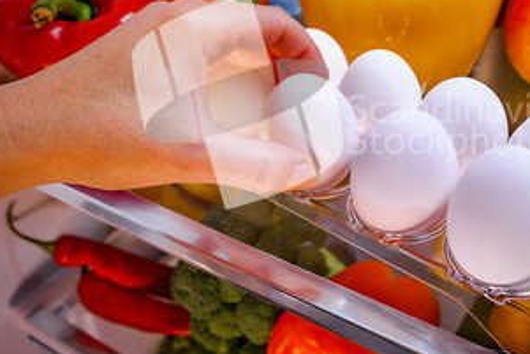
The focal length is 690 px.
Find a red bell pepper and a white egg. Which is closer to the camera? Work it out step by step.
Red bell pepper: pixel (64, 2), depth: about 39.7 cm
White egg: pixel (507, 219), depth: about 24.4 cm
Depths: 24.4 < 39.7
Closer to the camera: white egg
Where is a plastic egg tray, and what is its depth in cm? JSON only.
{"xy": [469, 291], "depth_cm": 26.2}
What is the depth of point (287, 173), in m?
0.276
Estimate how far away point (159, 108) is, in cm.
27.7
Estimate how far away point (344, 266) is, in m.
0.313
